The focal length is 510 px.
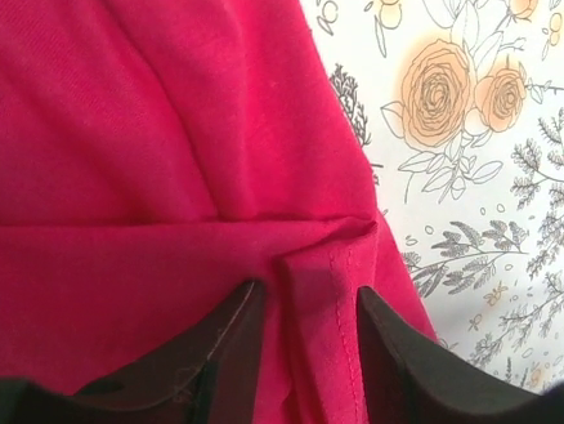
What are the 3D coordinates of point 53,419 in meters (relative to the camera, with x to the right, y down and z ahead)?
(-0.017, 0.016, 0.038)

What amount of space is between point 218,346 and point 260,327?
0.154ft

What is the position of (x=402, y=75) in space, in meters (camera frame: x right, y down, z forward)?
(0.041, -0.047, 0.173)

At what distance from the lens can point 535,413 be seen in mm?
34

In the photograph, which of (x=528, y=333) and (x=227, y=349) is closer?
(x=227, y=349)

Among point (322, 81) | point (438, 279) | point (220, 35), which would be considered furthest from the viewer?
point (438, 279)

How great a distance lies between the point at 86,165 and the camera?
0.385 ft

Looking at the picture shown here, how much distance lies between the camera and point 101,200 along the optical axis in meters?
0.12

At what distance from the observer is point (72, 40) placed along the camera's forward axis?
0.351ft

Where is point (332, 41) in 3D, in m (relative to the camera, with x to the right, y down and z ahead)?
(0.016, -0.051, 0.155)

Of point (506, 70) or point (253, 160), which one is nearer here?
point (253, 160)

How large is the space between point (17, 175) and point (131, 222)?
0.090 ft

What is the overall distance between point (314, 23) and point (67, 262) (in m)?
0.09

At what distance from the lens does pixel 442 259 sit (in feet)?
0.70

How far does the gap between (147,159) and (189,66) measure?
0.077ft

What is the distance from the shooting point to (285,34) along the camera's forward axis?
0.13m

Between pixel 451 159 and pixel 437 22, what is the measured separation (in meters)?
0.05

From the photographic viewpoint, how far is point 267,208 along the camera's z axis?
148 millimetres

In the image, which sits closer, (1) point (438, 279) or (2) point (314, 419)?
(2) point (314, 419)

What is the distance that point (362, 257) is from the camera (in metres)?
0.16

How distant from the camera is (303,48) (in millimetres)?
137

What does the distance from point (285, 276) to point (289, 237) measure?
0.037 ft

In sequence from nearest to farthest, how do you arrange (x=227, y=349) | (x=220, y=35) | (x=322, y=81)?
(x=227, y=349)
(x=220, y=35)
(x=322, y=81)
